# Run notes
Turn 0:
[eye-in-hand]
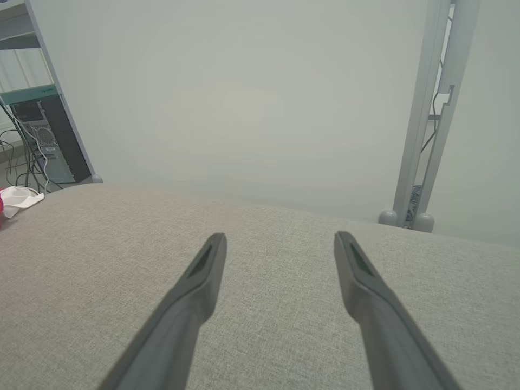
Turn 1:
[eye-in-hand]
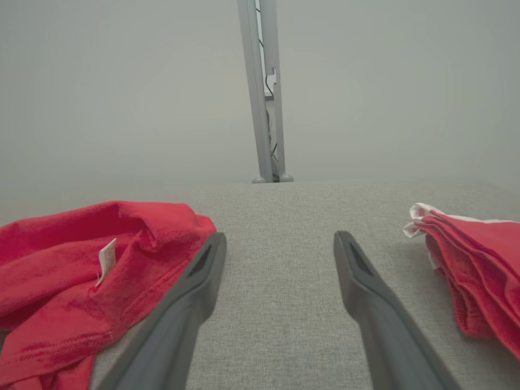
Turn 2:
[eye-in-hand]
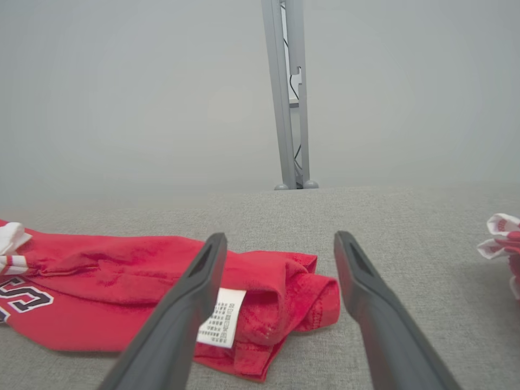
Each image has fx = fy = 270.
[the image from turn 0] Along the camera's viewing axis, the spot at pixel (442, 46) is 17.3 inches out.
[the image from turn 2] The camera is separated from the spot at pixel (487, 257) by 6.5 inches.
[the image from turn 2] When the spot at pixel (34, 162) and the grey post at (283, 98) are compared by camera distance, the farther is the spot at pixel (34, 162).
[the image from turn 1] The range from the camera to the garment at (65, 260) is 8.7 inches.
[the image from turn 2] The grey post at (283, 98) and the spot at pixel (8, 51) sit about 24.4 inches from each other.
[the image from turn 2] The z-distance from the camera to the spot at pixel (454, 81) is 20.5 inches.
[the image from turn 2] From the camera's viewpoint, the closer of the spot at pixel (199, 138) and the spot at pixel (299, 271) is the spot at pixel (299, 271).
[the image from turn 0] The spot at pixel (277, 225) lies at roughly 13.4 inches from the camera.
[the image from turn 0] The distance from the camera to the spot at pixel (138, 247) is 12.4 inches.
